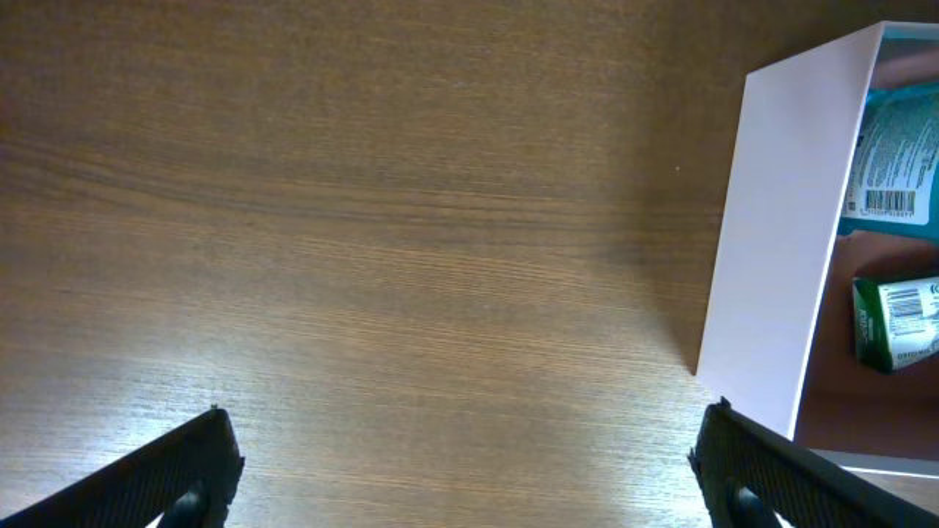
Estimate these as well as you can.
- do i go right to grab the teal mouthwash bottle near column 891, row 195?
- Yes
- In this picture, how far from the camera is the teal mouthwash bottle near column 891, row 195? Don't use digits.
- Two hundred six millimetres
